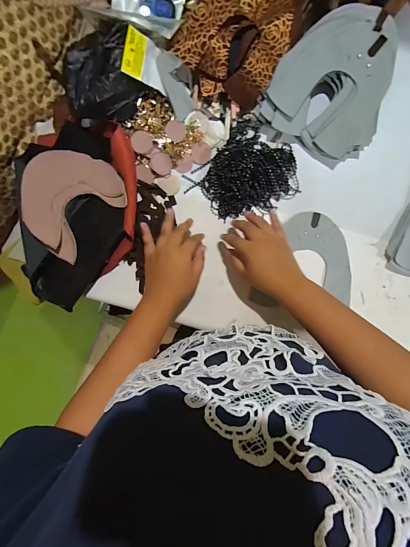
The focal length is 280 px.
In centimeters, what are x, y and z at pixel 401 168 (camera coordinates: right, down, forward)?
(32.2, -17.2, 45.6)

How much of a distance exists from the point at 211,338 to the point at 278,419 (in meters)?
0.128

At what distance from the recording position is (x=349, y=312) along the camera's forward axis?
0.345 m

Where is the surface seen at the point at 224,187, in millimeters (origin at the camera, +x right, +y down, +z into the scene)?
(32, -140, 450)

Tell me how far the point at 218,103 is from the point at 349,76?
20.4cm

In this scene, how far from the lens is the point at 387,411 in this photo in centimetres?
17.9

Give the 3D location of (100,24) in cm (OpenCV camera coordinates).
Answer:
(-18.0, -42.9, 48.0)

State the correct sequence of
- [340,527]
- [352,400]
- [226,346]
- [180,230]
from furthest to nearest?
[180,230] → [226,346] → [352,400] → [340,527]

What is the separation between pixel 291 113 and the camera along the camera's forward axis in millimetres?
442

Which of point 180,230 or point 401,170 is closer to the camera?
point 180,230

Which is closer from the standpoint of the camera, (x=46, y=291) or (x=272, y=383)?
(x=272, y=383)

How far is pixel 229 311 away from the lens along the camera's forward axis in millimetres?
453

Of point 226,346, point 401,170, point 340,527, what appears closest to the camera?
point 340,527

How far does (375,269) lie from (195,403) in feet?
1.292

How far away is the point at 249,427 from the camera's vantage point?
17.5 centimetres

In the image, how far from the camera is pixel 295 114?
0.443m

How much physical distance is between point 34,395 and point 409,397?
95.6 cm

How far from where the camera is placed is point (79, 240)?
17.75 inches

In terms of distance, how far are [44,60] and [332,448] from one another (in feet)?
2.190

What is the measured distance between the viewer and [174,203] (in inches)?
18.78

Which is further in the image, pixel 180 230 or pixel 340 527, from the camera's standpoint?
pixel 180 230

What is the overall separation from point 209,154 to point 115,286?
0.907ft

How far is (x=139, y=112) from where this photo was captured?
467 millimetres
